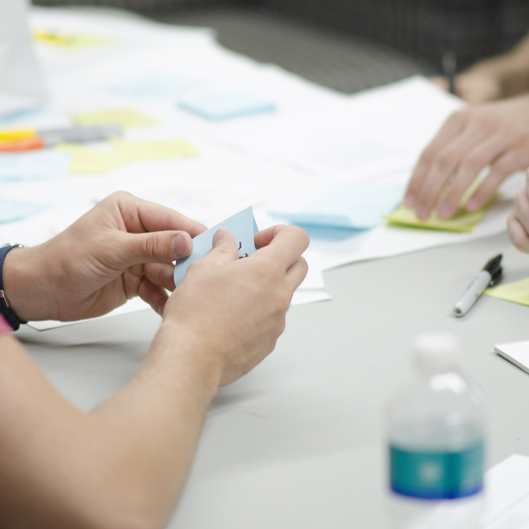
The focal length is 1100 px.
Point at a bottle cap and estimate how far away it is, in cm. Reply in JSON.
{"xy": [435, 351], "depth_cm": 61.9}
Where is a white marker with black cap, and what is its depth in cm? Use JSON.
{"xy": [479, 285], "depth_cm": 91.1}
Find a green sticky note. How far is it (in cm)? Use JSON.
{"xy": [439, 223], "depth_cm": 104.0}
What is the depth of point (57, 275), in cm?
85.0
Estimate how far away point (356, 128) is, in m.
1.291
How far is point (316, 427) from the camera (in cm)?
76.9
